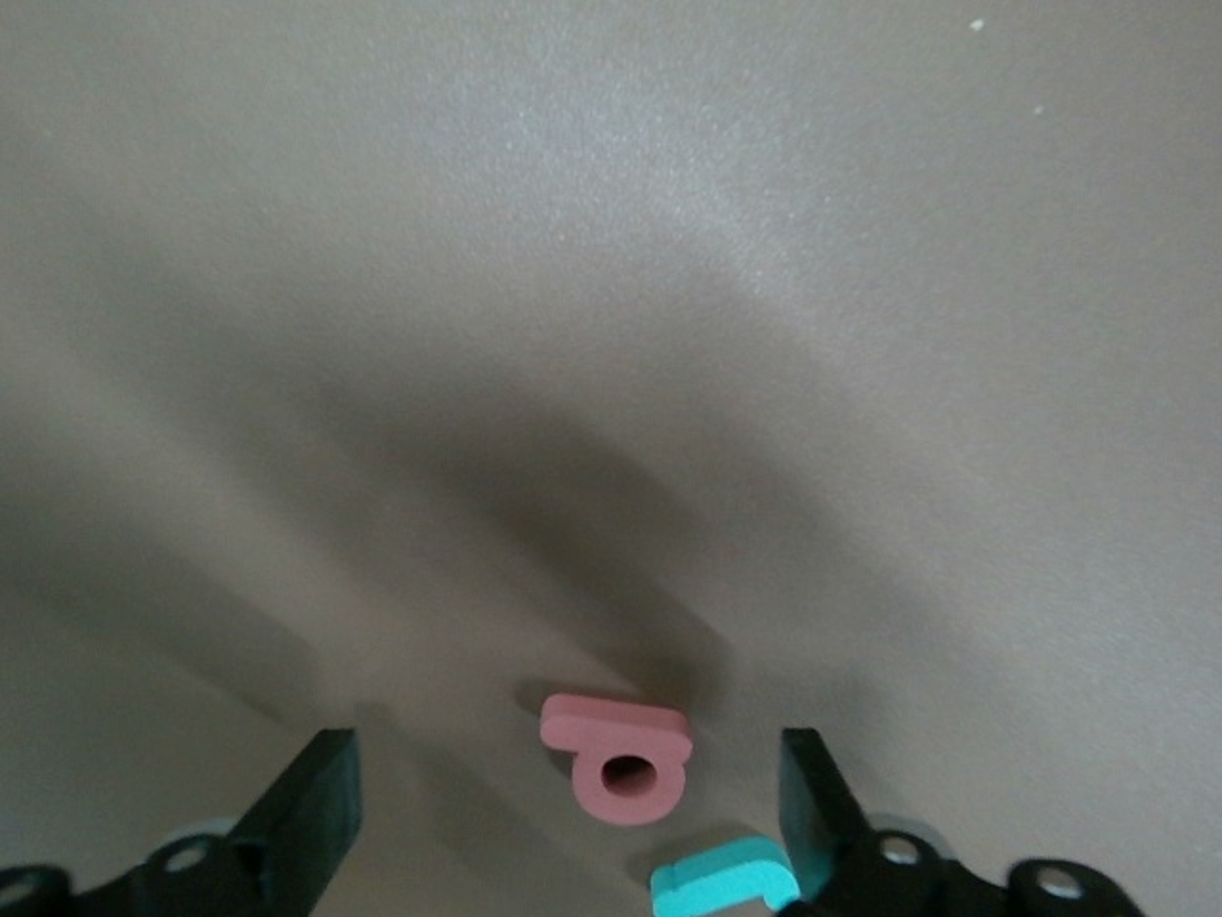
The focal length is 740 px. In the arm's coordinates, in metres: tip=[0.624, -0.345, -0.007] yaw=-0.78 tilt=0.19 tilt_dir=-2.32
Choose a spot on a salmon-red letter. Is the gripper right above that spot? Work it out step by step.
Salmon-red letter: pixel (615, 753)
Where the gripper would land: (570, 746)
Offset right in the picture ≈ 0.010 m
Offset up in the picture ≈ 0.003 m
Picture right, in the arm's axes = (cos(yaw), sin(yaw)) = (cos(-0.78), sin(-0.78)) = (0.711, -0.703)
Picture up, in the arm's axes = (-sin(yaw), cos(yaw)) = (0.703, 0.711)
Move = offset right × picture right + offset up × picture up = 0.010 × (0.711, -0.703) + 0.003 × (0.703, 0.711) = (0.009, -0.005) m
New position = tip + move = (0.624, -0.345) + (0.009, -0.005) = (0.633, -0.350) m
Distance to move = √(0.009² + (-0.005)²) = 0.010 m
Lined up (within 0.02 m)? 0.010 < 0.02, so yes
